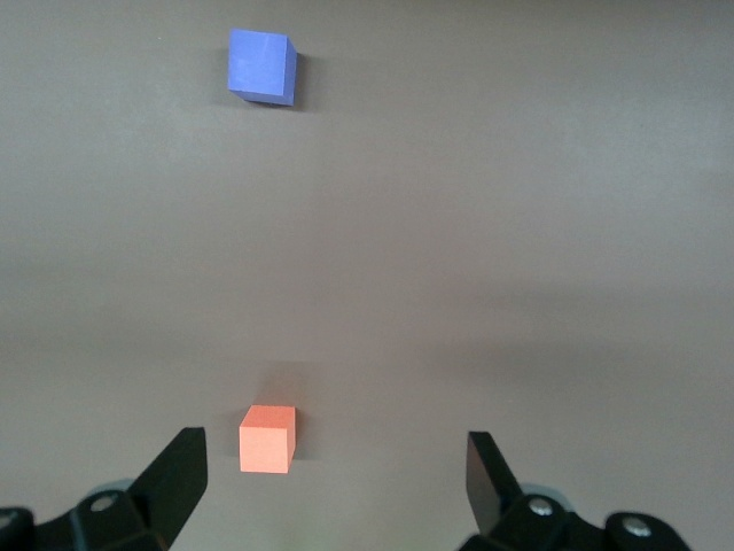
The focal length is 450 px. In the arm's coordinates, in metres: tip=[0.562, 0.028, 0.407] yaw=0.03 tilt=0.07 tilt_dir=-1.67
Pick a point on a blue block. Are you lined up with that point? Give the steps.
Blue block: pixel (260, 56)
Where the gripper would land: (360, 266)
Gap right in the picture ≈ -0.100 m
Gap up in the picture ≈ 0.232 m
Picture right, in the arm's axes = (cos(yaw), sin(yaw)) = (cos(0.03), sin(0.03)) = (1.000, 0.030)
Picture up, in the arm's axes = (-sin(yaw), cos(yaw)) = (-0.030, 1.000)
Move = gap right × picture right + gap up × picture up = -0.100 × (1.000, 0.030) + 0.232 × (-0.030, 1.000) = (-0.107, 0.229) m
New position = tip + move = (0.562, 0.028) + (-0.107, 0.229) = (0.455, 0.257) m
Length of the move = √((-0.107)² + 0.229²) = 0.253 m
Lined up (within 0.02 m)? 0.253 ≥ 0.02, so no
